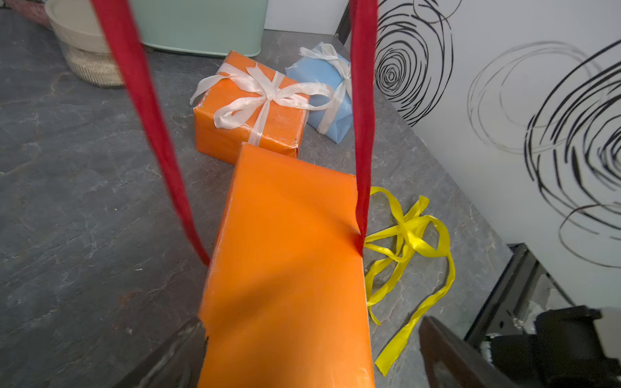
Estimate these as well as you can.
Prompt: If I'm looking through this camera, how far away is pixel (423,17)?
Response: Approx. 559 mm.

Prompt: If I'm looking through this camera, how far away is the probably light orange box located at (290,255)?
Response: Approx. 170 mm.

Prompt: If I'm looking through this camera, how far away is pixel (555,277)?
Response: Approx. 498 mm.

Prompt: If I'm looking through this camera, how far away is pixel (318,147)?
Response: Approx. 430 mm.

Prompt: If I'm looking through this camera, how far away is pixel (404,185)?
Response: Approx. 472 mm.

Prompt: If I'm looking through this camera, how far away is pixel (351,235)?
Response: Approx. 194 mm.

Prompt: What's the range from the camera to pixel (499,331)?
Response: Approx. 361 mm.

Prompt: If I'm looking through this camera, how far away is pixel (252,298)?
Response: Approx. 148 mm.

